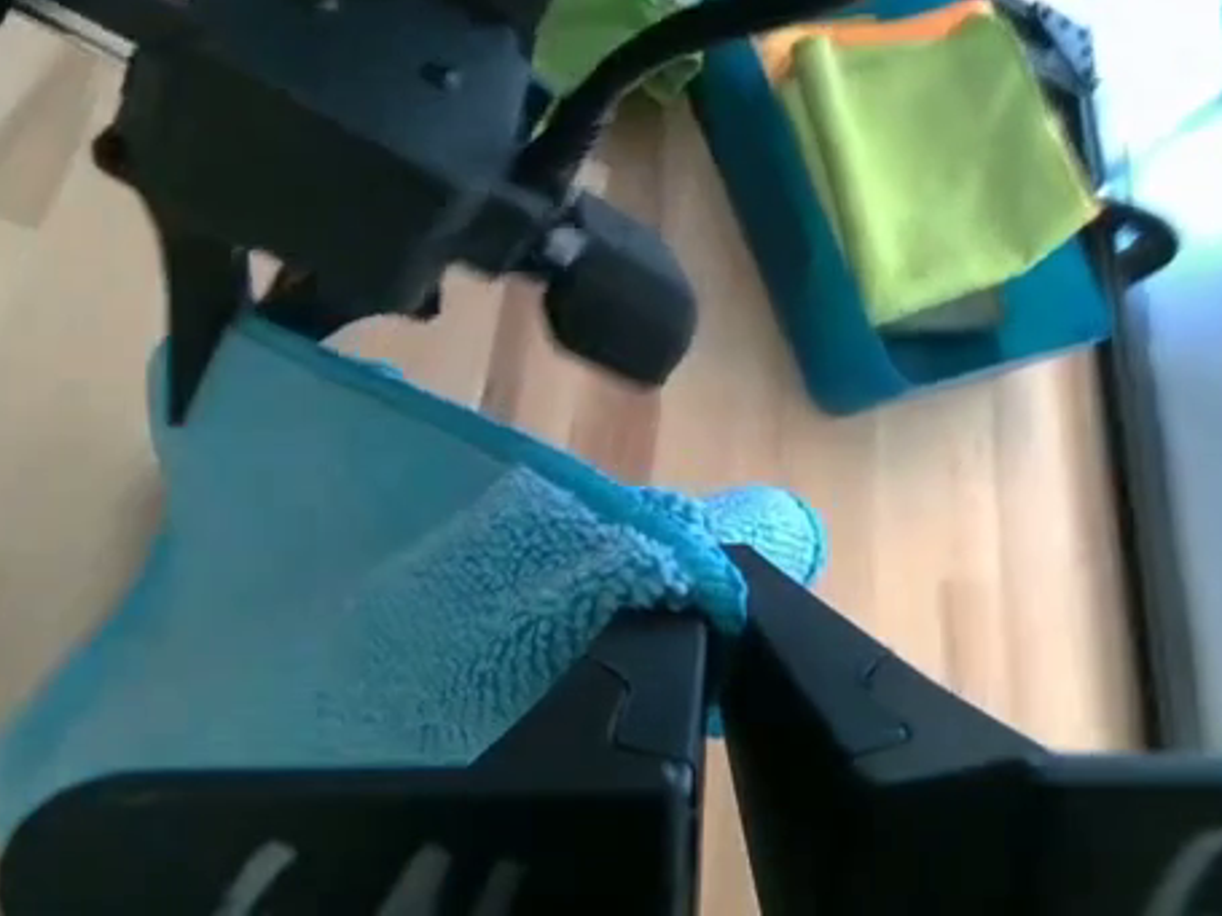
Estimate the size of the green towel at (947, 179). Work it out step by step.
Actual size ≈ 14.2 cm
Edge pixels: (890, 44), (993, 286)
Apparent size = √((993 - 890)² + (286 - 44)²) = 263 px
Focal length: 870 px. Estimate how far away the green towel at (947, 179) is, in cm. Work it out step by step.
Depth = focal length × actual size / apparent size = 870 × 14.2 / 263 = 47.0 cm
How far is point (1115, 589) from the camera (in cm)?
53.8
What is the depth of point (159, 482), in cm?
32.6
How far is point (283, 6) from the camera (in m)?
0.152
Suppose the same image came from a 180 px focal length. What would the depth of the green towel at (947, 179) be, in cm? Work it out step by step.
Depth = focal length × actual size / apparent size = 180 × 14.2 / 263 = 9.7 cm
